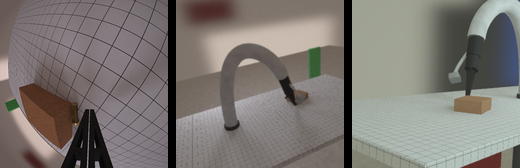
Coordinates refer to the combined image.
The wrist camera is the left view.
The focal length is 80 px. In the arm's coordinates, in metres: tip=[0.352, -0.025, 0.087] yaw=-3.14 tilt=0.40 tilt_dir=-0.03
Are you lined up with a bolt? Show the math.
Bolt: pixel (75, 114)
Spot straight below the gripper: (95, 106)
Error right in the image ≈ -0.025 m
Error up in the image ≈ -0.017 m
Image right, in the arm's axes = (cos(yaw), sin(yaw)) = (cos(-3.14), sin(-3.14)) = (-1.000, -0.002)
Image up, in the arm's axes = (-sin(yaw), cos(yaw)) = (0.002, -1.000)
Move = error right · image right + error up · image up = -0.025 · (-1.000, -0.002) + (-0.017) · (0.002, -1.000) = (0.025, 0.017) m
New position = tip + move = (0.352, -0.025) + (0.025, 0.017) = (0.377, -0.008) m
Distance to move = √(0.025² + 0.017²) = 0.030 m
Lined up (within 0.02 m)? 0.030 ≥ 0.02, so no
